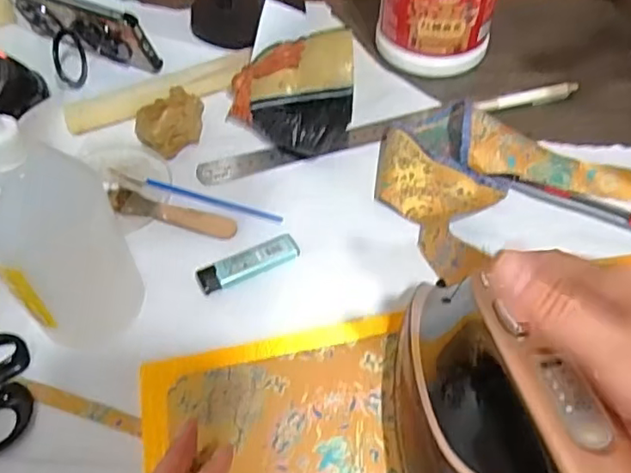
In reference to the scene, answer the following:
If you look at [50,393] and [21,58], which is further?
[21,58]

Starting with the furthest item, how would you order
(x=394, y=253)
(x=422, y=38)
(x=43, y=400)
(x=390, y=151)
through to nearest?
(x=422, y=38)
(x=390, y=151)
(x=394, y=253)
(x=43, y=400)

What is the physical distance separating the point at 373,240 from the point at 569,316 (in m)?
0.250

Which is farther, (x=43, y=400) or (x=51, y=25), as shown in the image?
(x=51, y=25)

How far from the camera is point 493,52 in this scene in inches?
24.48

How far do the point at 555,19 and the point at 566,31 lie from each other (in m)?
0.027

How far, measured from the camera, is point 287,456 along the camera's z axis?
365 millimetres

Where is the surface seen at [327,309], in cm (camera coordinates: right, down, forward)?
(0.9, 5.4, 43.6)

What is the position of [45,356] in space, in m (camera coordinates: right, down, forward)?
(-0.189, 0.084, 0.411)

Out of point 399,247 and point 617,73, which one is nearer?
point 399,247

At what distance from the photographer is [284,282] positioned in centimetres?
44.8

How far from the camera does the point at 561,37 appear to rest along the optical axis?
0.629 metres

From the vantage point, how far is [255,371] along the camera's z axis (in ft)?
1.315

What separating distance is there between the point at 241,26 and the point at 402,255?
338mm

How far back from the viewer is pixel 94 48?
60.7cm

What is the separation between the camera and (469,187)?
0.503m

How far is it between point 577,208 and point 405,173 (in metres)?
0.143

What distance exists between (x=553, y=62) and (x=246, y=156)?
0.333 m

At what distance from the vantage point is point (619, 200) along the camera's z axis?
491mm

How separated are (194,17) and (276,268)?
0.353 m

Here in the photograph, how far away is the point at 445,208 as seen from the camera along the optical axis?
49.2cm

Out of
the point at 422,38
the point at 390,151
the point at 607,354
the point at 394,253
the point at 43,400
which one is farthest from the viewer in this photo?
the point at 422,38

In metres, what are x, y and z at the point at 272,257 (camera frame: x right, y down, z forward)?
(-0.034, 0.016, 0.455)
